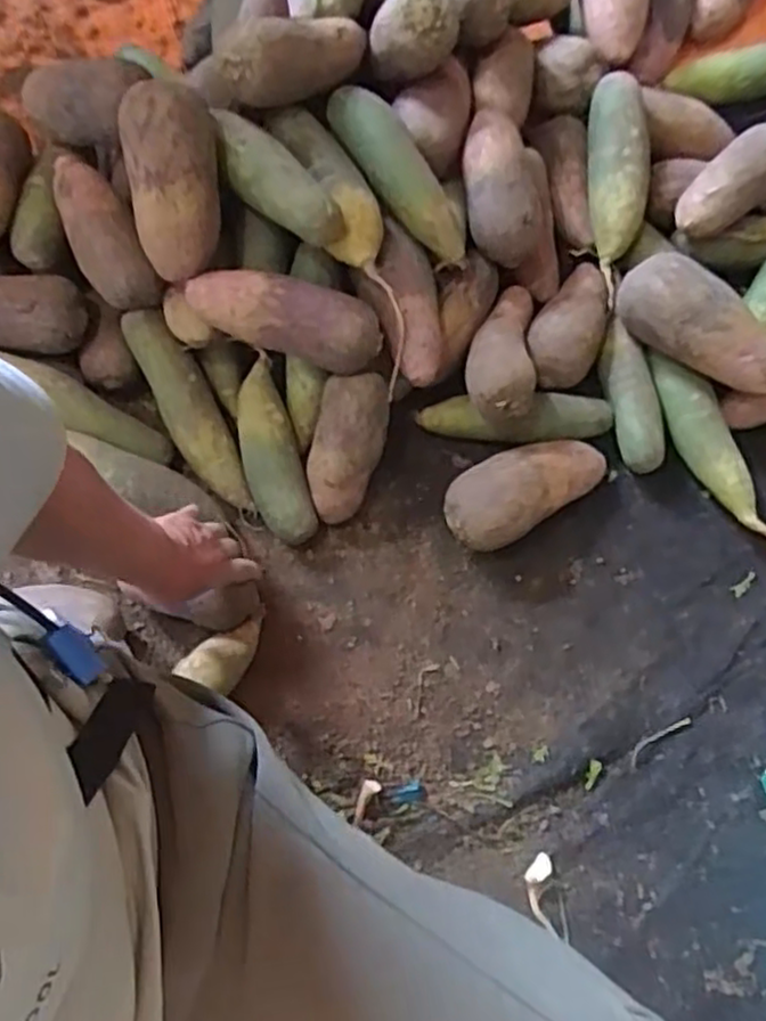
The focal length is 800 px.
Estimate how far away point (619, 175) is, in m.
0.818
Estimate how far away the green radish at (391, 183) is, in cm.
76.6
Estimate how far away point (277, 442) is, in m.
0.783
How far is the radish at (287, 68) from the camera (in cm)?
74.0
